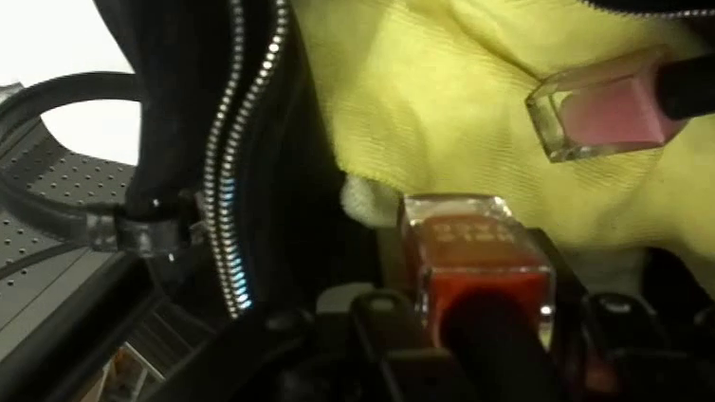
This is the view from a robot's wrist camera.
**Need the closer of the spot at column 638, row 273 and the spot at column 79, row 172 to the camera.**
I'd say the spot at column 638, row 273.

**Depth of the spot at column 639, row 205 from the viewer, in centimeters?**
Estimated at 26.9 cm.

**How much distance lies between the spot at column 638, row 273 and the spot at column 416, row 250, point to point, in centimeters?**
I'd say 17.6 cm.

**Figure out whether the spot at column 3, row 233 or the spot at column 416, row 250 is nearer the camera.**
I'd say the spot at column 416, row 250.

